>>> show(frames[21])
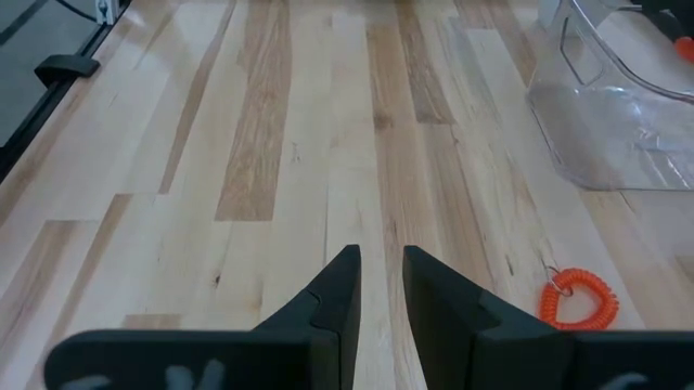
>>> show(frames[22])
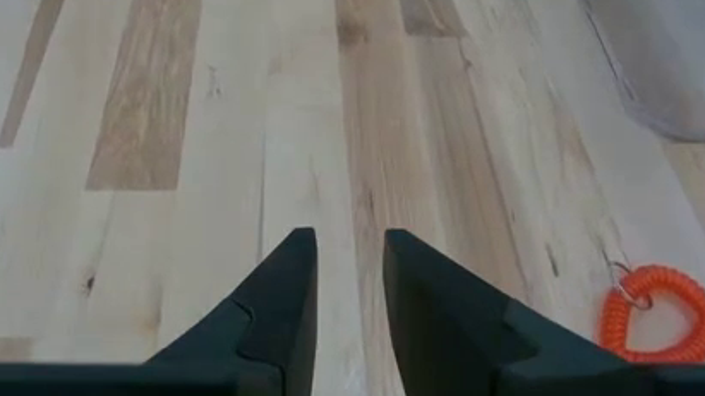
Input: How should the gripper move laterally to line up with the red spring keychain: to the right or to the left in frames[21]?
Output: right
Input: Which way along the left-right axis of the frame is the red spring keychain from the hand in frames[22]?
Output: right
